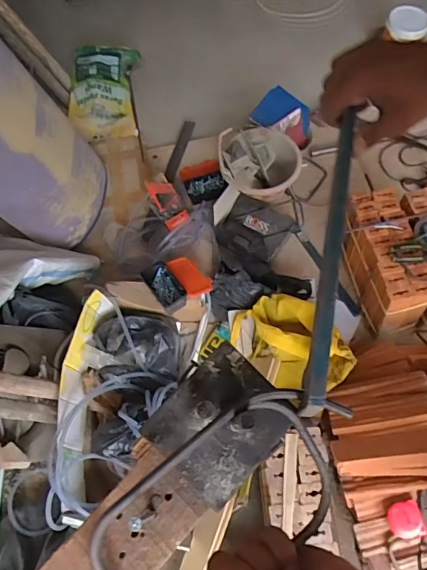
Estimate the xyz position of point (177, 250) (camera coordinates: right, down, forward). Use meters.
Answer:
(-0.112, -0.107, 1.353)

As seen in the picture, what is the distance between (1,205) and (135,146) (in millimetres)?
576

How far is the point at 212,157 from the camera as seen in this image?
1549 mm

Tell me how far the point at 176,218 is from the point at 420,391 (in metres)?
0.841

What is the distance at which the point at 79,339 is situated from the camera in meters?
1.122

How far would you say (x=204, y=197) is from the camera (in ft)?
4.912

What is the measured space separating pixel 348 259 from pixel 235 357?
1135mm

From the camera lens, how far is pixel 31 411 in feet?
3.263

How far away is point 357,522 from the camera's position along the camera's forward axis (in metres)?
0.952

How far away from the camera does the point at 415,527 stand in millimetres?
888

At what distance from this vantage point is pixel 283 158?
1.397 metres

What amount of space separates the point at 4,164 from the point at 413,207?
43.32 inches

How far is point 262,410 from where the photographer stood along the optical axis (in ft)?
1.023

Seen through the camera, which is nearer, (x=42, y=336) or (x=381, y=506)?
(x=381, y=506)

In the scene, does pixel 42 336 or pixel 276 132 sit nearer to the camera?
pixel 42 336

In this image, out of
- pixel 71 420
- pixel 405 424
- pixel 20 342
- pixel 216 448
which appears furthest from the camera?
pixel 20 342

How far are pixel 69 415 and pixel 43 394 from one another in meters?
0.081

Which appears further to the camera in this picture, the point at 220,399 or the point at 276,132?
the point at 276,132

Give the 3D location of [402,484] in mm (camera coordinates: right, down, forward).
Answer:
(390, 412, 899)

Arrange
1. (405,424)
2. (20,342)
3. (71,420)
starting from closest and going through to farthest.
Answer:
(405,424) < (71,420) < (20,342)

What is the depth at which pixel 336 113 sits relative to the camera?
0.416 meters

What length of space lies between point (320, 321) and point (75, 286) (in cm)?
115.4

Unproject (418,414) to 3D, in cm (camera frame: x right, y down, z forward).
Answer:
(43.8, 27.7, 93.2)
